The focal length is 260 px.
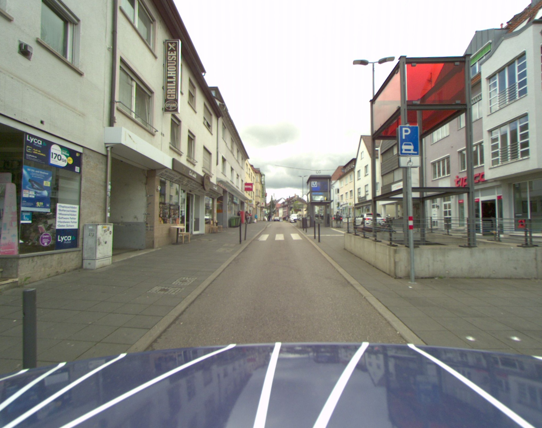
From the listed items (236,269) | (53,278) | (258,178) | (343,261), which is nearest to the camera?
(53,278)

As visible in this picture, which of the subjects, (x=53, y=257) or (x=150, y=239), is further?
(x=150, y=239)

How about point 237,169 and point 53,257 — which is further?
point 237,169

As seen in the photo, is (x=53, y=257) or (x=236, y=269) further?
(x=236, y=269)

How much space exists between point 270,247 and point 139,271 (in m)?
6.10

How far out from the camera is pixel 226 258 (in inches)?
368

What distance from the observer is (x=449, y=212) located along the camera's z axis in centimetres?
1918

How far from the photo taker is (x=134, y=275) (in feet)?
21.3

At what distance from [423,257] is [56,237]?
25.6 ft

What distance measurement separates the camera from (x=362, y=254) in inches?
302

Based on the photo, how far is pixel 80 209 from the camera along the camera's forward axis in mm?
6267

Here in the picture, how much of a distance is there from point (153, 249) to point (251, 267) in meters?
4.23

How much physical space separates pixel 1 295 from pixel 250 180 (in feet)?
122

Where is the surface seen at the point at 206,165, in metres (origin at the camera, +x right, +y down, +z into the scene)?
(-4.20, -3.15, 16.88)

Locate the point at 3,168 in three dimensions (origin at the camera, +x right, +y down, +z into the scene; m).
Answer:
(-6.69, -1.14, 6.68)

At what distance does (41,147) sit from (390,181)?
101 ft

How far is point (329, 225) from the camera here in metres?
23.3

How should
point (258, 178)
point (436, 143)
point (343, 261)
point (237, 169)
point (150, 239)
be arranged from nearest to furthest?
point (343, 261), point (150, 239), point (436, 143), point (237, 169), point (258, 178)

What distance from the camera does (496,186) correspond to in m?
14.6

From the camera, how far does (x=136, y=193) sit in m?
9.79

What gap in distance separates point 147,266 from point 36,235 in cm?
263

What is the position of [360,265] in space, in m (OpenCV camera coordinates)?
(2.64, 1.53, 7.56)

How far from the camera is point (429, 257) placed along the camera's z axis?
536cm
